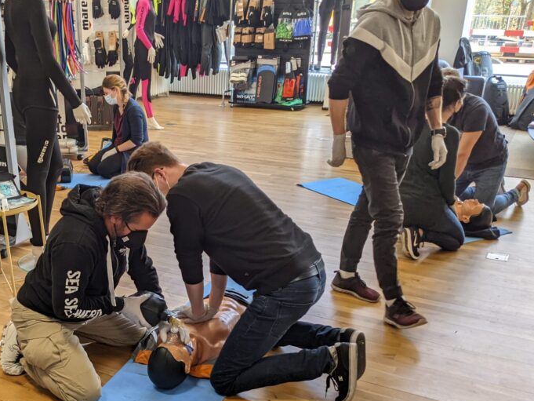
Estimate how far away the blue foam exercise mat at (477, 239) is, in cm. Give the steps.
Opposite edges: (465, 238), (512, 231)
Real size ≈ 35.2 cm
Size in pixels = √((512 - 465)² + (238 - 231)²) = 48 px
Focal length ≈ 610 px
Depth = focal length · real size / size in pixels = 610 · 35.2 / 48 = 447.3 cm
